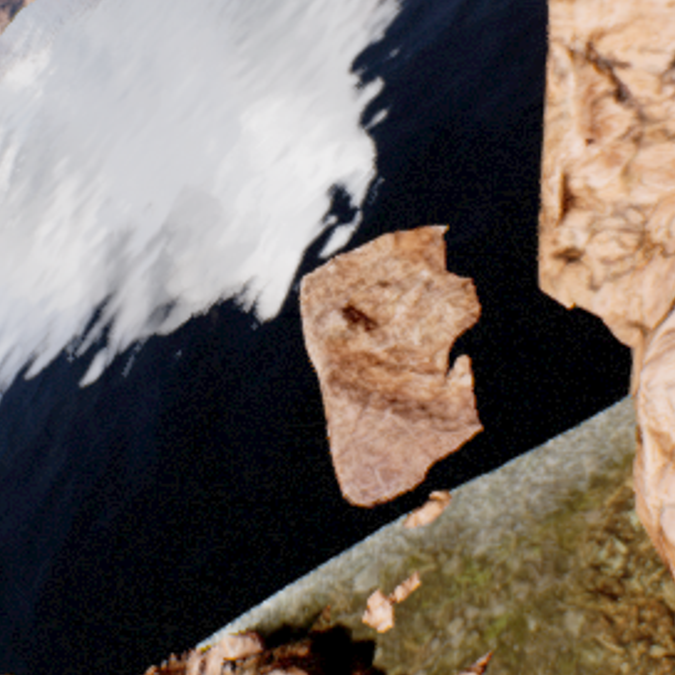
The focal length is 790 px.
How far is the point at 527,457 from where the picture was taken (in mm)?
31479

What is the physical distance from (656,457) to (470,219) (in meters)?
18.8

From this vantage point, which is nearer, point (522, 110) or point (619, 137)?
point (619, 137)

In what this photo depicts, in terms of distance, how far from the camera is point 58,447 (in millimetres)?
51422

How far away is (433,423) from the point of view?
112 feet

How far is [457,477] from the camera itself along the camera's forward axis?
32879 mm

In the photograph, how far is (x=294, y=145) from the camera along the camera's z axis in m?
54.9

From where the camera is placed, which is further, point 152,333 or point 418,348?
point 152,333

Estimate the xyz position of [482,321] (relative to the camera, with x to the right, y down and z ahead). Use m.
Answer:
(5.99, -1.07, 36.21)

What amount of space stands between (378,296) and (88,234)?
38.6 metres

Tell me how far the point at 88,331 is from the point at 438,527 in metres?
35.1

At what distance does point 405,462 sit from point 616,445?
8373 millimetres

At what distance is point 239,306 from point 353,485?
16.7 m

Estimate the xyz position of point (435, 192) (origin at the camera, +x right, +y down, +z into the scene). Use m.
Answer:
(5.01, -7.99, 42.79)

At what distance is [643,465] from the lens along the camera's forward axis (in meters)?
24.2

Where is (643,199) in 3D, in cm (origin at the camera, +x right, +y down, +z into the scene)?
(1099, -537, 3079)

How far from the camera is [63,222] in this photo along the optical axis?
74.4 meters

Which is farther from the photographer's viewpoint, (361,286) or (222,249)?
(222,249)

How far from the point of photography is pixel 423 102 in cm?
4813

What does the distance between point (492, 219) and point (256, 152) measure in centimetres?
2422

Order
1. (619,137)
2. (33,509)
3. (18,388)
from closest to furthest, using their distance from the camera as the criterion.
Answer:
(619,137) → (33,509) → (18,388)

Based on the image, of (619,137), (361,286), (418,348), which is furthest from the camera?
(361,286)

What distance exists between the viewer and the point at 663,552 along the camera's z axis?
2402 cm
